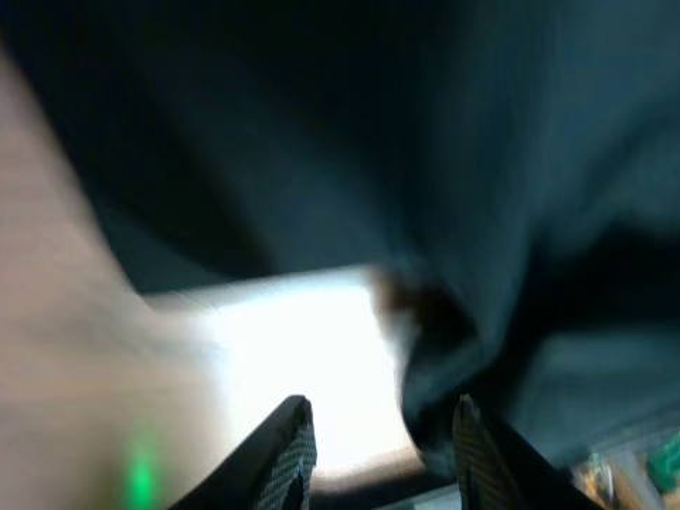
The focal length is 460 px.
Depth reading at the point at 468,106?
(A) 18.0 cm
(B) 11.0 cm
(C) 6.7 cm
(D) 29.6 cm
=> B
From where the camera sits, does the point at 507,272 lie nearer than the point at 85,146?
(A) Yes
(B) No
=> B
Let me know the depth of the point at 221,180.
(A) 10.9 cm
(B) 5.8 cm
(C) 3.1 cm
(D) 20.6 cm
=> A
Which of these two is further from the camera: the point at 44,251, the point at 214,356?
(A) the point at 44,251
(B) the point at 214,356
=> B
